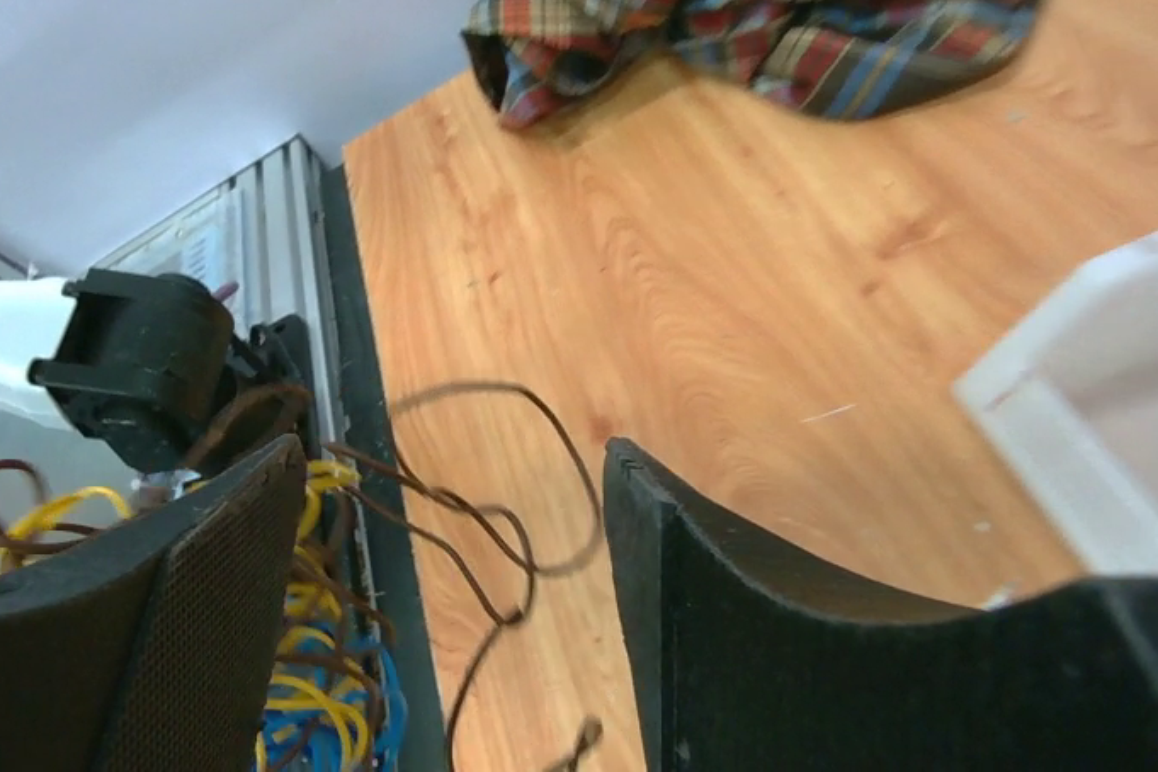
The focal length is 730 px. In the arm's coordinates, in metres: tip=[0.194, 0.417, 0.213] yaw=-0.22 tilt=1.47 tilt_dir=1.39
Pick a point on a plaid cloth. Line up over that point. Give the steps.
Plaid cloth: pixel (854, 36)
Going straight down, the gripper lands at: (677, 656)
Offset right in the picture: about 0.148 m
Offset up in the picture: about 0.296 m
Picture right, in the arm's axes = (cos(yaw), sin(yaw)) = (cos(-0.22), sin(-0.22)) = (0.976, -0.218)
Picture up, in the arm's axes = (-sin(yaw), cos(yaw)) = (0.218, 0.976)
Move = offset right * picture right + offset up * picture up = 0.148 * (0.976, -0.218) + 0.296 * (0.218, 0.976) = (0.209, 0.257) m
New position = tip + move = (0.194, 0.417) + (0.209, 0.257) = (0.403, 0.674) m
Distance to move = sqrt(0.209^2 + 0.257^2) = 0.331 m
Already lined up (within 0.02 m)? 0.331 >= 0.02, so no
